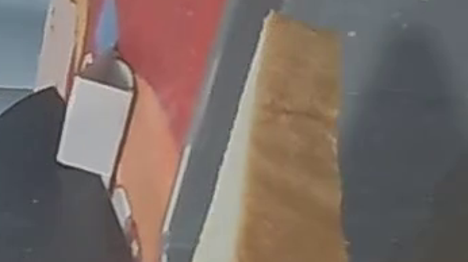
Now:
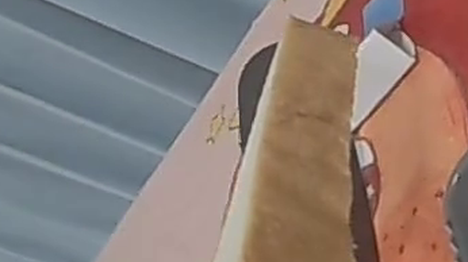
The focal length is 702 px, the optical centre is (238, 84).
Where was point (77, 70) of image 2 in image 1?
out of view
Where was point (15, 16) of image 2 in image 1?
out of view
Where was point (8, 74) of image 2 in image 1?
out of view
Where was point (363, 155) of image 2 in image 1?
[120, 209]
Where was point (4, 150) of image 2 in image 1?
out of view
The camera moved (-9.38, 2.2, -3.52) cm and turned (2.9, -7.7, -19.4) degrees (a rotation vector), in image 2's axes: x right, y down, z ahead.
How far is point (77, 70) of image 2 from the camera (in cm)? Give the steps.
Same point in image 1: out of view, so can't triangulate
Estimated depth ~ 131.9 cm
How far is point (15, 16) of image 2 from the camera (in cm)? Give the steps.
Same point in image 1: out of view, so can't triangulate
Estimated depth ~ 122.8 cm
